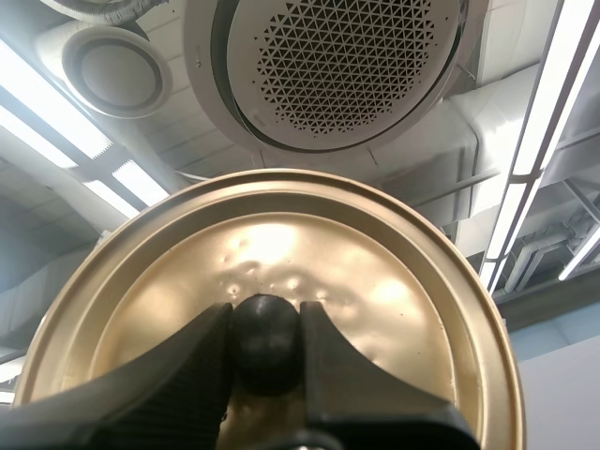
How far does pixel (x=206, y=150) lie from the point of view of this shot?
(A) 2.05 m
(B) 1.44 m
(A) 2.05 m
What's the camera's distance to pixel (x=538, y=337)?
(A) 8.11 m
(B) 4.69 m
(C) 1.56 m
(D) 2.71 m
(B) 4.69 m
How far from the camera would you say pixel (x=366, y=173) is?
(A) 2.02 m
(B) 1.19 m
(A) 2.02 m
